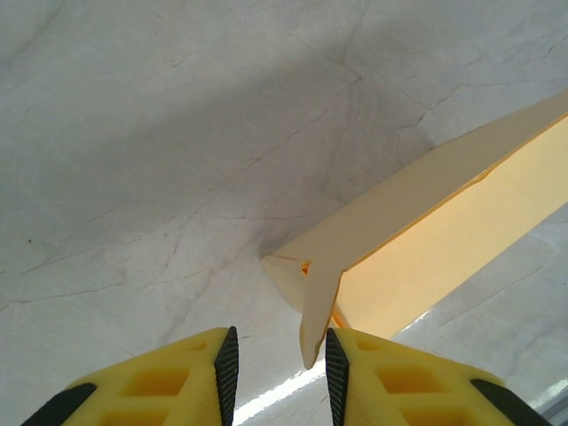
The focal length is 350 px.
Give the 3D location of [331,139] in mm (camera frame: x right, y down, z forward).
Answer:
(36, -51, 241)

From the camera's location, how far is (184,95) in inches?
8.80

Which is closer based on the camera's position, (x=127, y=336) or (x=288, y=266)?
(x=288, y=266)

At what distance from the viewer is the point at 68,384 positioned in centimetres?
19.9

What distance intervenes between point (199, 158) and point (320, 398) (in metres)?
0.175

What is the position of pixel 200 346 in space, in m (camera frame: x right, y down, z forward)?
(-0.018, 0.030, 0.078)

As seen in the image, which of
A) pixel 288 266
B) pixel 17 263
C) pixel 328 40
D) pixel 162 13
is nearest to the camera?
pixel 288 266

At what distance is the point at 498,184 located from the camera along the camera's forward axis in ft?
0.461

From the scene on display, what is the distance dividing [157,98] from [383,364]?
0.680ft

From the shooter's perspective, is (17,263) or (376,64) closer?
(17,263)

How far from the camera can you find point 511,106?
274 mm

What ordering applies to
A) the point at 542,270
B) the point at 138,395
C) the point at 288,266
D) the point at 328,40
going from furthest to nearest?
the point at 542,270 > the point at 328,40 > the point at 288,266 > the point at 138,395

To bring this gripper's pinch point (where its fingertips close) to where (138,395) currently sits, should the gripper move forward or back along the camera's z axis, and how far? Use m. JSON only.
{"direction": "back", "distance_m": 0.028}

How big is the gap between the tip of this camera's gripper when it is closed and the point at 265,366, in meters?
0.143

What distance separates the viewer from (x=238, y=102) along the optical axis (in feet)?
0.756

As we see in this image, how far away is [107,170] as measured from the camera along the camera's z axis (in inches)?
8.32

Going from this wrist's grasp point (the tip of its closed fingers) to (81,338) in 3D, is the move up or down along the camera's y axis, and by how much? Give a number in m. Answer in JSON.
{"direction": "down", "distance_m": 0.038}

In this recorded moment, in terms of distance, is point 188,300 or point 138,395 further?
point 188,300

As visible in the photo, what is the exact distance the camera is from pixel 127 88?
21.7 centimetres

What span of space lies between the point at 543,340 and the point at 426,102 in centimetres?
20.2

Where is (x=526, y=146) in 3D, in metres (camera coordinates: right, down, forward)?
(0.102, -0.028, 0.142)

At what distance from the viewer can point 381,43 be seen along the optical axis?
25.5 centimetres

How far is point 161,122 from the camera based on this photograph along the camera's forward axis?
8.65 inches

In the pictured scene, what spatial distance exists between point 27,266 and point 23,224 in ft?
0.080

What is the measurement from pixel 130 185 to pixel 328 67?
0.511 feet

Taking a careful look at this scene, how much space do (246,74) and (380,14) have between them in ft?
0.373

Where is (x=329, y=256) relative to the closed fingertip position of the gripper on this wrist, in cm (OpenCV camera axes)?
(2.0, -1.8, 4.9)
